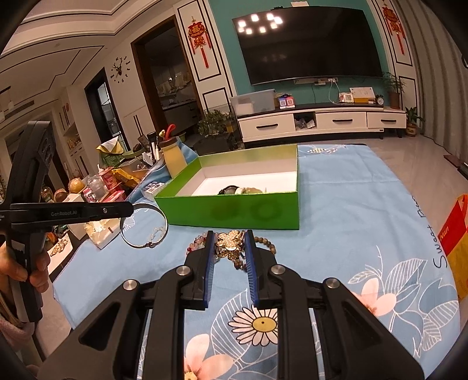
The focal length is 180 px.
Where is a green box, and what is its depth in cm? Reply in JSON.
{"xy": [187, 201], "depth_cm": 31.6}
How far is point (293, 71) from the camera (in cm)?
162.7
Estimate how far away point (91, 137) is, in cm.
290.1
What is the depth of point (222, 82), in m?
1.955
